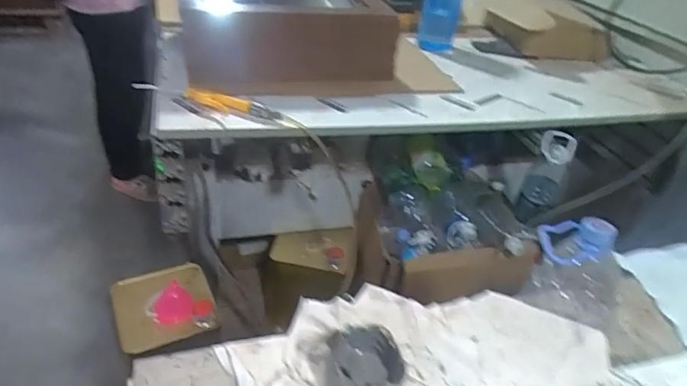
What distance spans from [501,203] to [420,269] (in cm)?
31.5

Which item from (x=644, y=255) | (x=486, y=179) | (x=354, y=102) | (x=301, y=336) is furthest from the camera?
(x=486, y=179)

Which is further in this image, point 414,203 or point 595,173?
point 595,173

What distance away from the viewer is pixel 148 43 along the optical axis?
1.639m

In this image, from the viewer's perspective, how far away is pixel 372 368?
46.7 centimetres

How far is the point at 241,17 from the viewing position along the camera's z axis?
1.153 meters

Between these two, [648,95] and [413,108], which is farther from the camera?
[648,95]

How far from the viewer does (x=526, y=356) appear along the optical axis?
0.524 m

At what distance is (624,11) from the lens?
1248 mm

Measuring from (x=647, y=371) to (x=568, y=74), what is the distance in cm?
102.3

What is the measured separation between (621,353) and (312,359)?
0.346 m

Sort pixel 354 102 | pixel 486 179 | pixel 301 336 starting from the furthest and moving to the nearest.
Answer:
1. pixel 486 179
2. pixel 354 102
3. pixel 301 336

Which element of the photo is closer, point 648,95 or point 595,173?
point 648,95

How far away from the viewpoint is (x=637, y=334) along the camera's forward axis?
58.7 cm

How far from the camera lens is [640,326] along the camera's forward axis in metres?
0.598

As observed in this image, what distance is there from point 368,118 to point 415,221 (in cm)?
45.1

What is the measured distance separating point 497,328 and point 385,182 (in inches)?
35.82

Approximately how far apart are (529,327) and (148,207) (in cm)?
212.1

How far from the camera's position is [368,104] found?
1.079m

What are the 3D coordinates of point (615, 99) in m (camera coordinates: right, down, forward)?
(0.692, -0.238, 1.257)

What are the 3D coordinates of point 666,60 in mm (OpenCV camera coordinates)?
(822, -337, 1258)

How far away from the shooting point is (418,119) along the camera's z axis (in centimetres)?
103.6

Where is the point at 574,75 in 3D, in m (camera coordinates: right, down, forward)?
(0.633, -0.321, 1.351)
